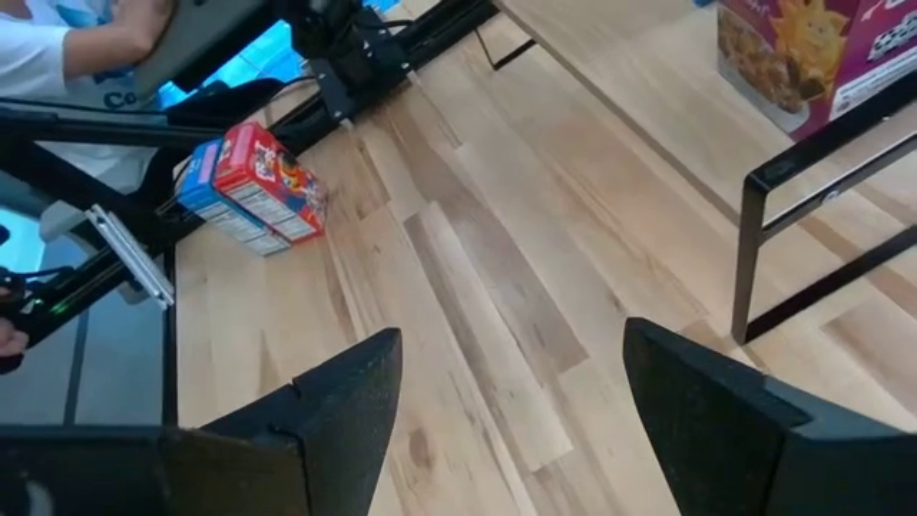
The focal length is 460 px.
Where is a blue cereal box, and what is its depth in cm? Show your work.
Position in the image: (202, 199)
Edges: (191, 157), (250, 248)
Apparent size = √((250 - 191)² + (248 - 157)²) = 108 px
Physical size ≈ 11.4 cm
Depth = focal length · physical size / apparent size = 460 · 11.4 / 108 = 48.6 cm
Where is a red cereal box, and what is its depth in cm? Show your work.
Position in the image: (262, 179)
Edges: (224, 143), (319, 232)
Apparent size = √((319 - 224)² + (232 - 143)²) = 130 px
Physical size ≈ 13.3 cm
Depth = focal length · physical size / apparent size = 460 · 13.3 / 130 = 47.1 cm
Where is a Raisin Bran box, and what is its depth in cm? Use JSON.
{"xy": [813, 52], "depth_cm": 16.5}
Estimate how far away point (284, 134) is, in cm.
62.9
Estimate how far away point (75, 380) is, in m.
1.940
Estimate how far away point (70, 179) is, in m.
0.544
